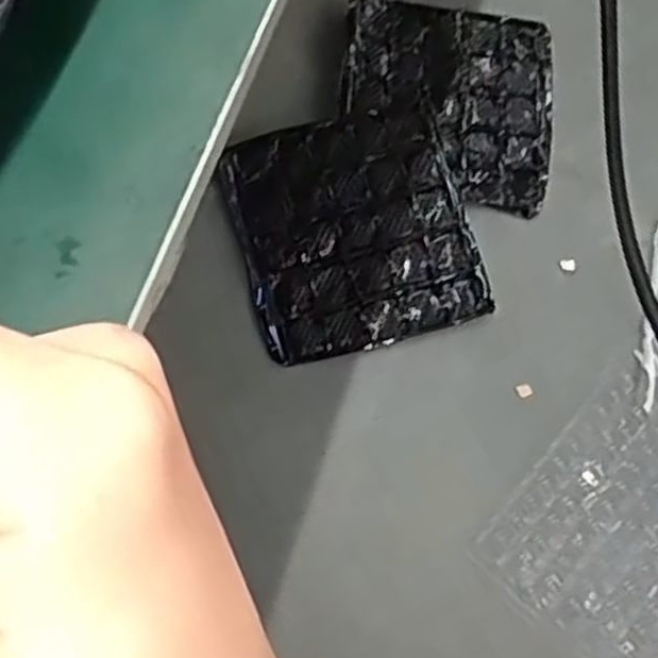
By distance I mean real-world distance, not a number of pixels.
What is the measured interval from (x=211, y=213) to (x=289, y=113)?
0.172 m

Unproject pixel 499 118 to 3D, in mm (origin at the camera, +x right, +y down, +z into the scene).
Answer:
(224, -278, 1128)

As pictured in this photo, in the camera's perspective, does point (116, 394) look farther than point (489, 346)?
No

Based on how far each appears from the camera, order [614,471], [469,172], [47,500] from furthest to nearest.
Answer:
[469,172] > [614,471] > [47,500]

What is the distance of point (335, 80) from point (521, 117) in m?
0.250

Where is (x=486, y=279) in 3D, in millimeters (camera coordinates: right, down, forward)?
(190, -61, 1038)

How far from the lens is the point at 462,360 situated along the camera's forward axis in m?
1.032

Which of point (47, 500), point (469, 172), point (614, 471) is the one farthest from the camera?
point (469, 172)

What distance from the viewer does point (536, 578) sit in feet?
3.093

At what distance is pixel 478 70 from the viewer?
1152mm

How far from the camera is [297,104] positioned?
41.97 inches

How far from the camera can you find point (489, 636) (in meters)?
0.927

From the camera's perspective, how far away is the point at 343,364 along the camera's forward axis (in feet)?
3.279

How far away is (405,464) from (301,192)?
348mm

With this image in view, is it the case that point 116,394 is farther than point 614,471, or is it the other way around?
point 614,471

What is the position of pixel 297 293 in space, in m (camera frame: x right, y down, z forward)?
(-0.038, -0.042, 1.010)

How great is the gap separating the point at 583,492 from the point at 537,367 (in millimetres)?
152

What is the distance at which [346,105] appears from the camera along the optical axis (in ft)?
3.541

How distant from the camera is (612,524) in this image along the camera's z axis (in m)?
0.968

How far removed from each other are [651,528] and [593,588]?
0.096 m

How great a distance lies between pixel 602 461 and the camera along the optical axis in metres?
0.994

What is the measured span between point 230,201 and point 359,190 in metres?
0.163
